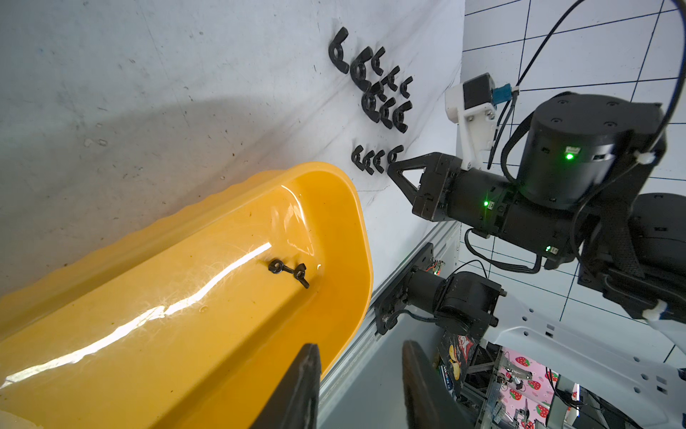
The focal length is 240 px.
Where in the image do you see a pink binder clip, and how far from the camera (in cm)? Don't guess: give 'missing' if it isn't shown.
missing

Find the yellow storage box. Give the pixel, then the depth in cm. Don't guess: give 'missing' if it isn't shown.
(207,334), 18.7 centimeters

